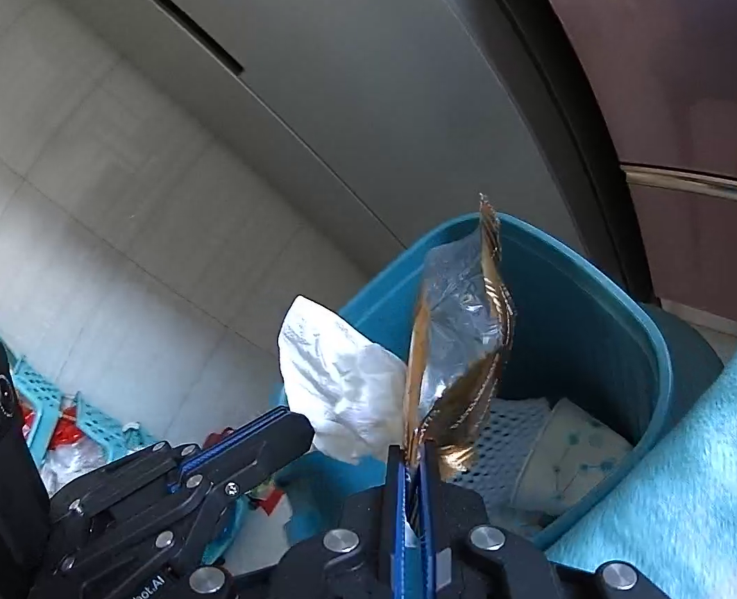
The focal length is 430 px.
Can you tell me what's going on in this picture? Black robotic grippers are over a teal bin, with a shiny gold and clear wrapper and a crumpled white tissue-like item in front of them, and other rubbish inside the bin.
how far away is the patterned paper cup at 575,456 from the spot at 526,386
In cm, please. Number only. 8.0
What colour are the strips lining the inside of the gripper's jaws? Blue
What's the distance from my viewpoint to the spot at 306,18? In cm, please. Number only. 48.2
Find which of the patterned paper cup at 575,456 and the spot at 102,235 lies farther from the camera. spot at 102,235
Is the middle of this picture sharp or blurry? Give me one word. Sharp
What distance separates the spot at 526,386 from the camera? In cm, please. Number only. 31.8
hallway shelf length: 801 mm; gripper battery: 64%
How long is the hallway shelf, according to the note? 801 mm
